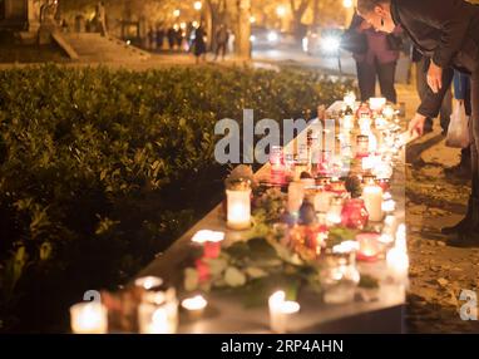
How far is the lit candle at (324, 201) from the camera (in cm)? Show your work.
Edge pixels: (323, 190), (323, 213)
Physical size ~ 12.3 cm
Size in pixels = 213 - 190 = 23 px
Focal length ~ 790 px
Depth = focal length * physical size / size in pixels = 790 * 12.3 / 23 = 422.5 cm
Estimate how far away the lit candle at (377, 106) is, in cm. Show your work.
Edge pixels: (368, 103), (386, 103)
Physical size ~ 19.1 cm
Size in pixels = 386 - 368 = 18 px
Depth = focal length * physical size / size in pixels = 790 * 19.1 / 18 = 838.3 cm
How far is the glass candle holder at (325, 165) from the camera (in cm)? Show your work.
Edge pixels: (325, 150), (323, 176)
Physical size ~ 18.2 cm
Size in pixels = sqrt((325 - 323)**2 + (176 - 150)**2) = 26 px
Depth = focal length * physical size / size in pixels = 790 * 18.2 / 26 = 553.0 cm
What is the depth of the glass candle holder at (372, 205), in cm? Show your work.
Edge pixels: (372, 184), (373, 221)
Physical size ~ 21.3 cm
Size in pixels = sqrt((373 - 372)**2 + (221 - 184)**2) = 37 px
Depth = focal length * physical size / size in pixels = 790 * 21.3 / 37 = 454.8 cm
